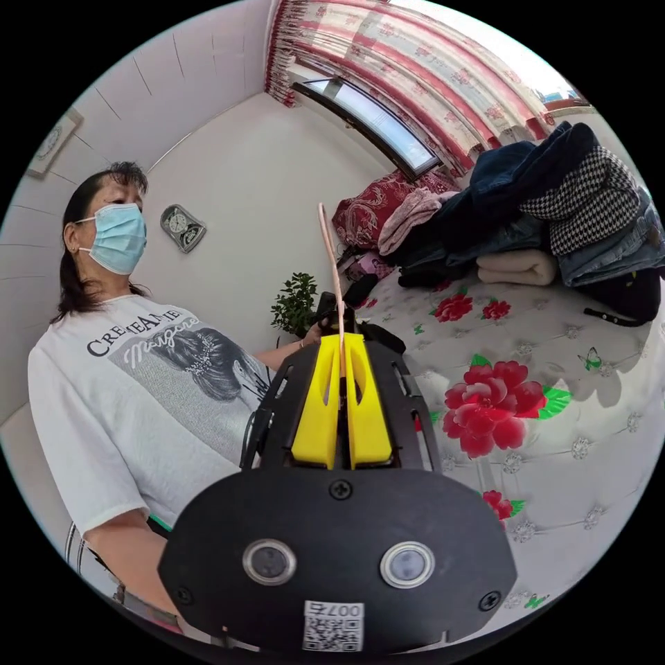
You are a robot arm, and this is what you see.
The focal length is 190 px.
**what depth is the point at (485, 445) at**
approximately 25.9 centimetres

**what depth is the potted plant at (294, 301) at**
approximately 134.4 centimetres

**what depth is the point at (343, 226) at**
approximately 159.2 centimetres

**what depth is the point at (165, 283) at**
approximately 143.3 centimetres

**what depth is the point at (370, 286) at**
approximately 142.4 centimetres

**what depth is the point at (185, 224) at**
approximately 134.1 centimetres

